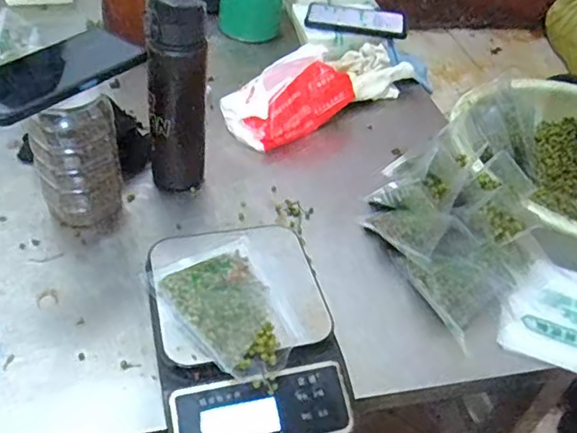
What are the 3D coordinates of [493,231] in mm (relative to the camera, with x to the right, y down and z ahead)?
(217, 16, 600)

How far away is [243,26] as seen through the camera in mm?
990

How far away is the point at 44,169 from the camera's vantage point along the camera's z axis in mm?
579

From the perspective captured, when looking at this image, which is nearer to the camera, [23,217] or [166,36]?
[166,36]

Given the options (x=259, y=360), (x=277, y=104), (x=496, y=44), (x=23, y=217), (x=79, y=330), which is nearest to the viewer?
(x=259, y=360)

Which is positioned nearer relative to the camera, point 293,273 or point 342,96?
point 293,273

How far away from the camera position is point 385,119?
0.831 meters

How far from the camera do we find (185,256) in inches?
20.89

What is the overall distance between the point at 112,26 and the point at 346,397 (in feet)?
2.124

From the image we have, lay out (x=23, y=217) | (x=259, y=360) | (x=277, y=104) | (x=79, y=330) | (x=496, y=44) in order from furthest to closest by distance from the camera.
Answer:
(x=496, y=44)
(x=277, y=104)
(x=23, y=217)
(x=79, y=330)
(x=259, y=360)

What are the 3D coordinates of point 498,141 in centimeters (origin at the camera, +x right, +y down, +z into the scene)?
(28.5, -10.2, 76.8)

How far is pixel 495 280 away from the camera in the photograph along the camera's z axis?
0.567 meters

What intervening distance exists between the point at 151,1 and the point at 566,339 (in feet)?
1.692

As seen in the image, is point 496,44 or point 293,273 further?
point 496,44

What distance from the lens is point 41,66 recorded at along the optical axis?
0.531 meters

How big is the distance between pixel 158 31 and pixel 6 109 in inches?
6.28

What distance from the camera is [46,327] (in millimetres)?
519

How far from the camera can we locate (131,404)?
18.76 inches

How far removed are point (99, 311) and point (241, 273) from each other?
0.492 ft

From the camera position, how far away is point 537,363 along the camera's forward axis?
20.96 inches

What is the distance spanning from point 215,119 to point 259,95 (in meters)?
0.070

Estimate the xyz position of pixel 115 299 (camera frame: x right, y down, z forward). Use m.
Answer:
(-0.167, 0.080, 0.546)

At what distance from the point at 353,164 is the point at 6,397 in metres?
0.482
